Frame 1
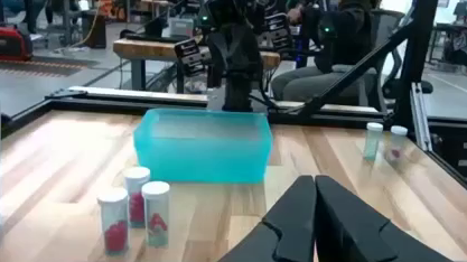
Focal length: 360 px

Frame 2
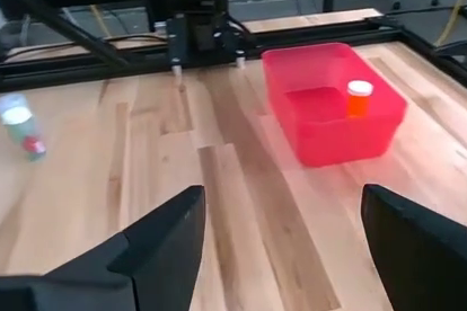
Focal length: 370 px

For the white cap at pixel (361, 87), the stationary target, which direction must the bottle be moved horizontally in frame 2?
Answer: right
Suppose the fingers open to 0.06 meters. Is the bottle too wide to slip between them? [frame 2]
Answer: No
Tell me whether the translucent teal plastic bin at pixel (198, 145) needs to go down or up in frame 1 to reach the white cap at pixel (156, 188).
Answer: down
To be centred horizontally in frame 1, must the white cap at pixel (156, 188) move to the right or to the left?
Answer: right
